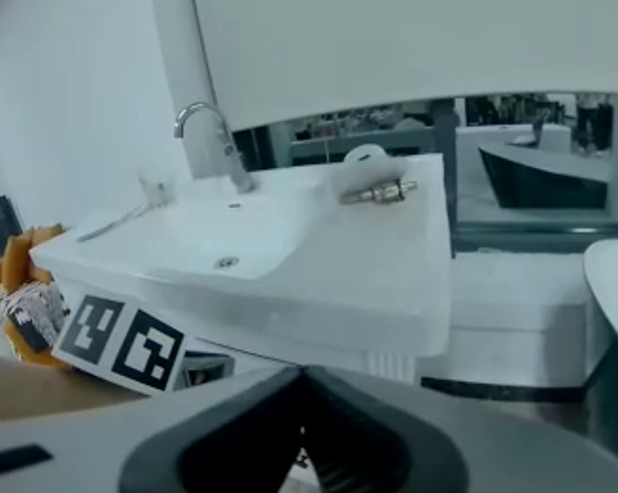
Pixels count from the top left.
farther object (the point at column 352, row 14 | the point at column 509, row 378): The point at column 509, row 378.
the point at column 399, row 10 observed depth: 60 centimetres.
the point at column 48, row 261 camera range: 56 centimetres.
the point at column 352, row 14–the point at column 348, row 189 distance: 54 centimetres.
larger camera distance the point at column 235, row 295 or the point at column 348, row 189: The point at column 348, row 189.
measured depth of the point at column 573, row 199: 101 centimetres.
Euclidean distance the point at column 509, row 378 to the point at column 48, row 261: 136 centimetres.
